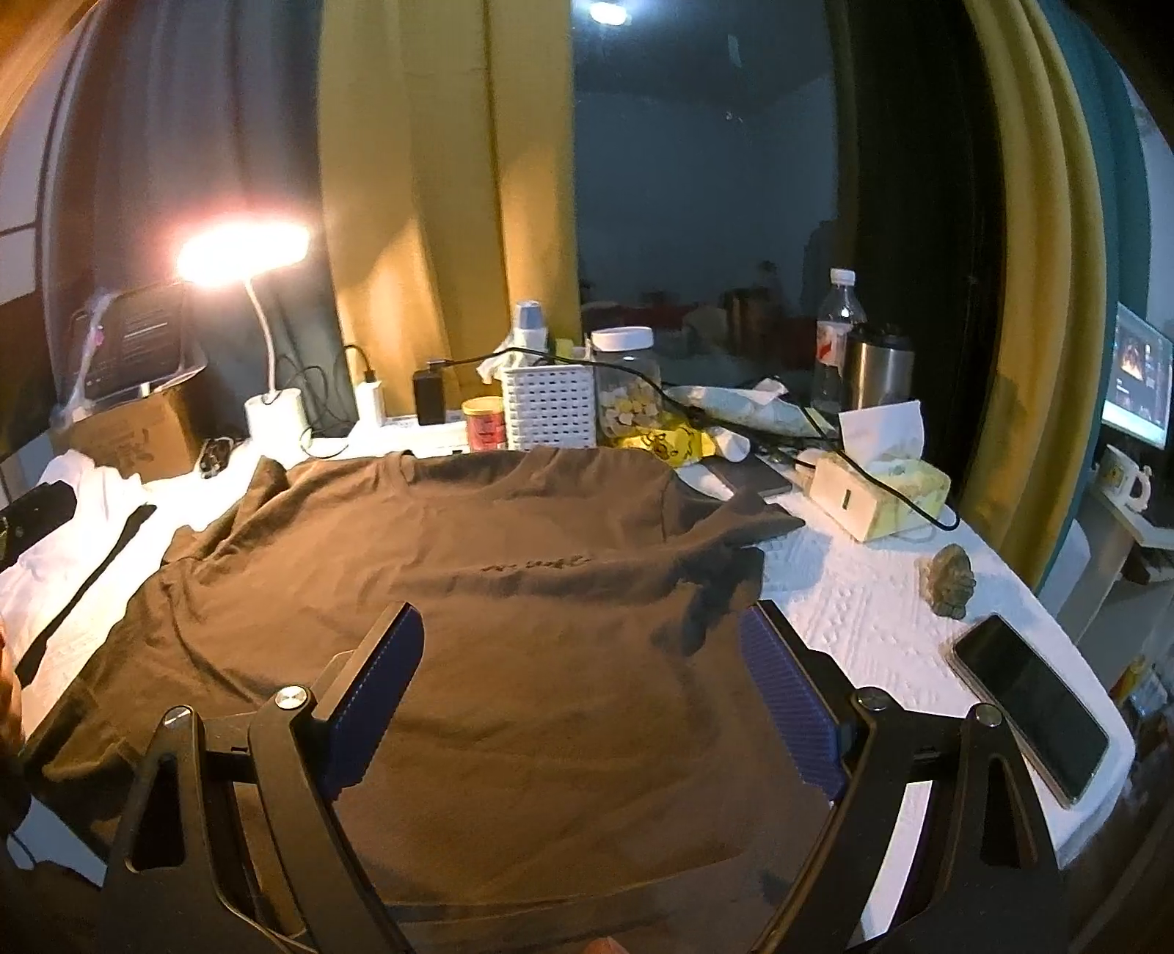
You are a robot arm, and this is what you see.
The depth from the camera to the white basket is 46.2 cm.
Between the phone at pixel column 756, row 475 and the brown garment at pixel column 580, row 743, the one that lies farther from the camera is the phone.
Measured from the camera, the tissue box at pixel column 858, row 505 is 33.5 cm away.
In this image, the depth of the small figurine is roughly 24.6 cm.
